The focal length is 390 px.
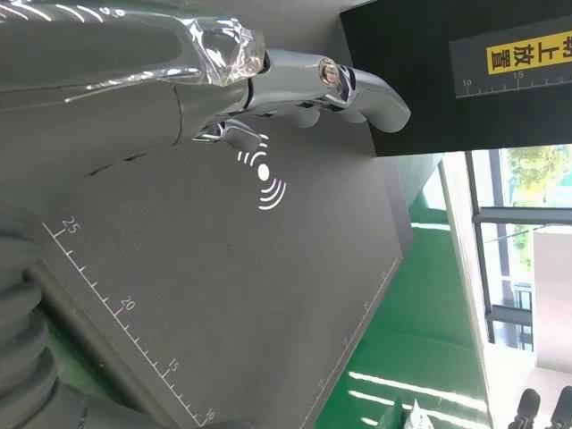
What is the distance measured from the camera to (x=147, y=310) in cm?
20.6

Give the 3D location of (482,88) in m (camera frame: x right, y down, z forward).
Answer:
(0.158, -0.102, 0.300)

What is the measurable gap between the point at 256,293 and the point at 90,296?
0.115 metres

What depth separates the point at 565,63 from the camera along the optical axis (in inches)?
10.27

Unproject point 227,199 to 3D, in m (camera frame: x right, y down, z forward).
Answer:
(-0.037, -0.009, 0.251)

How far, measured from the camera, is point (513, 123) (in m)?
0.300

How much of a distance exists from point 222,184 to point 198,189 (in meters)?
0.018

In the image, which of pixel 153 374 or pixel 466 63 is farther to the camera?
pixel 466 63

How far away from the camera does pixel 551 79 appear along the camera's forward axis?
0.886 feet

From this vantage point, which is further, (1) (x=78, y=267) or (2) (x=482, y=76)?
(2) (x=482, y=76)

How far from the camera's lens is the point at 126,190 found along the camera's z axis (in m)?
0.199

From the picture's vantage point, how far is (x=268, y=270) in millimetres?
282

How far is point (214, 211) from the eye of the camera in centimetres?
24.4

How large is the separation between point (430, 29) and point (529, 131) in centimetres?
11.4

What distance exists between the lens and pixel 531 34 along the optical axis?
26.4cm

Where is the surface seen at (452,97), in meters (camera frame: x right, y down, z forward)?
(0.141, -0.098, 0.317)

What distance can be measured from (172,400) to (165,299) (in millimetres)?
56

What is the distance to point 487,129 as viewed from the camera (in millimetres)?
313

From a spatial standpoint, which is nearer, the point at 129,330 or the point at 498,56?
the point at 129,330
